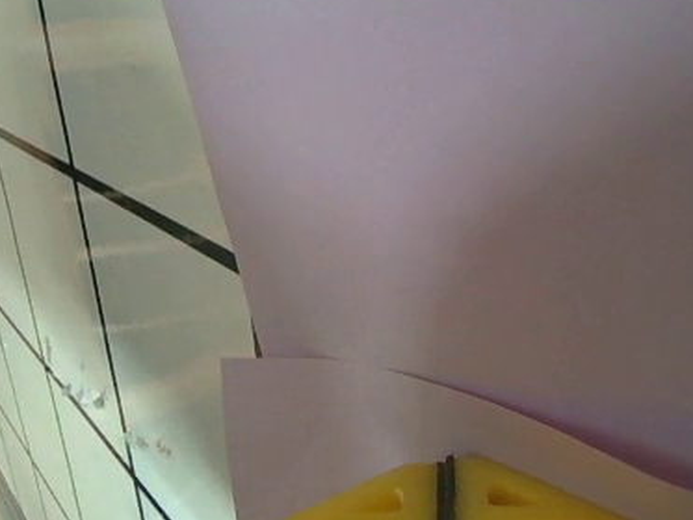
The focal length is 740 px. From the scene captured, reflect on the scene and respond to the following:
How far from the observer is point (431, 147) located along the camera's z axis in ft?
0.274

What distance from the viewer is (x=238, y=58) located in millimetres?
115

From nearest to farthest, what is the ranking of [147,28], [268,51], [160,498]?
[268,51] < [147,28] < [160,498]

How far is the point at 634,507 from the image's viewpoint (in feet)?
0.234

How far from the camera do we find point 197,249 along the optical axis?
0.491 ft

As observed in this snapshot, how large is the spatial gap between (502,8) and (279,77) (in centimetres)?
4.5

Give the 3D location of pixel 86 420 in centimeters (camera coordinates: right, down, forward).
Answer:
(-9.5, 5.9, 28.6)

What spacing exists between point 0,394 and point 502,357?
1.494 feet

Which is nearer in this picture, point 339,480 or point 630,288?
point 630,288

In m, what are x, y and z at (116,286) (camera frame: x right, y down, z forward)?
(-0.061, 0.007, 0.204)

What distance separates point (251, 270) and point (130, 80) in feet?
0.175

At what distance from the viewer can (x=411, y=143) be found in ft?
0.283

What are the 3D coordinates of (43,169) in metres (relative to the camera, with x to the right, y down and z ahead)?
(-0.092, -0.028, 0.236)

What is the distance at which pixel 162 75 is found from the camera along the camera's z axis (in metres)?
0.141

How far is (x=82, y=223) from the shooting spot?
215mm

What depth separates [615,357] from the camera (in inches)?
2.72

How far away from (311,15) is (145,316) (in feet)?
0.372

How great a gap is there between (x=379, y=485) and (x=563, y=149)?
0.042 m

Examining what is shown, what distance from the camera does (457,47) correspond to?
7.6cm

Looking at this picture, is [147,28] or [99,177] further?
[99,177]

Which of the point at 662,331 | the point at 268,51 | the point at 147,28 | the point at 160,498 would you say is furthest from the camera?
the point at 160,498

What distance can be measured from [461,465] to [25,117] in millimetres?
202

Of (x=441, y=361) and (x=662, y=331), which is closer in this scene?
(x=662, y=331)
